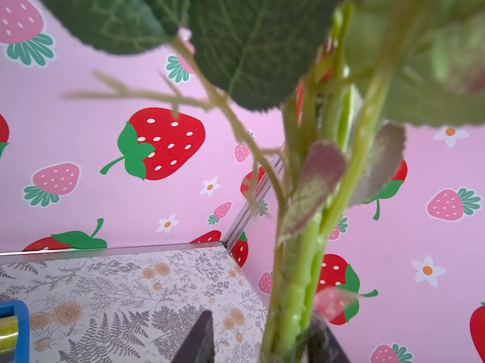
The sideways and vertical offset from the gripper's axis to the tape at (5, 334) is 323 mm left and 222 mm down.
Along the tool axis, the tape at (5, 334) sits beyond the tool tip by 138 mm.
